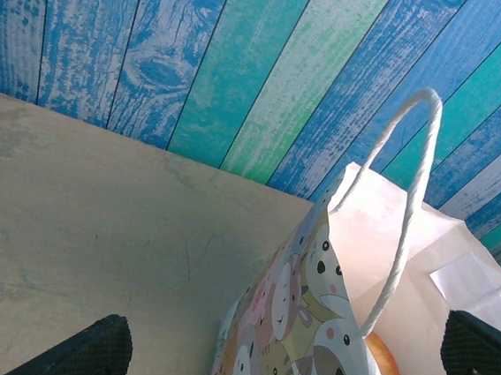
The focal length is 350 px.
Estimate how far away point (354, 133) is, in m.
0.603
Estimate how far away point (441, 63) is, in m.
0.527
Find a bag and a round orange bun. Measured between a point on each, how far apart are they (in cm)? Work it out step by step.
Bag: pixel (295, 362), depth ≈ 18.4 cm
Round orange bun: pixel (383, 357), depth ≈ 28.3 cm
Difference in the image plane ≈ 8.6 cm
Depth difference = 28.3 − 18.4 = 9.9 cm
Straight-line distance = √(difference in the image plane² + depth difference²) = √(8.6² + 9.9²) = 13.1 cm
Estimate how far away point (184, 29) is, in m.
0.457
